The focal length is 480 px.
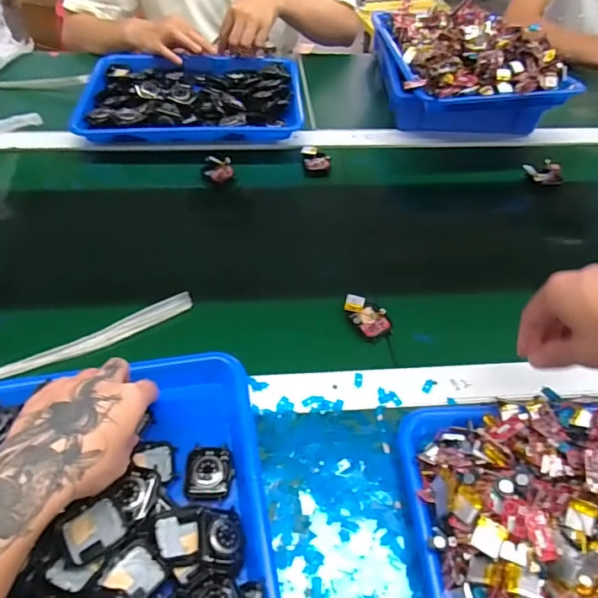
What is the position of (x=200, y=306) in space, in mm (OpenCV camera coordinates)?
(-106, 8, 516)

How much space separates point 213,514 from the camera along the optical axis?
36.0 cm

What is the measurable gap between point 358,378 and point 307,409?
60 millimetres

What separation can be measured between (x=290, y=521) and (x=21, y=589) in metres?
0.186

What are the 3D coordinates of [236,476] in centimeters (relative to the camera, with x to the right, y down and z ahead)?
(-5.1, 14.5, 39.4)

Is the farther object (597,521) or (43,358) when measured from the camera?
(43,358)

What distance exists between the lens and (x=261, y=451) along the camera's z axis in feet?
1.368

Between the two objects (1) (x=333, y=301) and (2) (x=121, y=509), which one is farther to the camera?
(1) (x=333, y=301)

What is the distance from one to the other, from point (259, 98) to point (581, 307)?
560 mm

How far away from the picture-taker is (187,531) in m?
0.361

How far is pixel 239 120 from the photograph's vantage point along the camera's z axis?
27.22 inches

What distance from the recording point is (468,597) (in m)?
0.322

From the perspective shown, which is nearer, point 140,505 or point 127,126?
point 140,505

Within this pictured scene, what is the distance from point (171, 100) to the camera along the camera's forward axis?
2.303ft

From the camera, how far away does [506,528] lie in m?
0.327

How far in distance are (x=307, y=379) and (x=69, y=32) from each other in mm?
821

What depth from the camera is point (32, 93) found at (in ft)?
2.498

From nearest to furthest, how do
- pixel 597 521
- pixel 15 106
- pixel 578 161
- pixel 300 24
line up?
pixel 597 521 < pixel 15 106 < pixel 300 24 < pixel 578 161

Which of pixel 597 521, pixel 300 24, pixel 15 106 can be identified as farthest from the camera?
pixel 300 24

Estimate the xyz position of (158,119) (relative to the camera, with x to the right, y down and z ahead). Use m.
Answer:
(-0.195, -0.251, 0.672)

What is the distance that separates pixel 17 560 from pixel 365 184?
59.6 centimetres

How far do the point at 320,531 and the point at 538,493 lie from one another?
163 mm

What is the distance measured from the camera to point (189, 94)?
0.709 meters
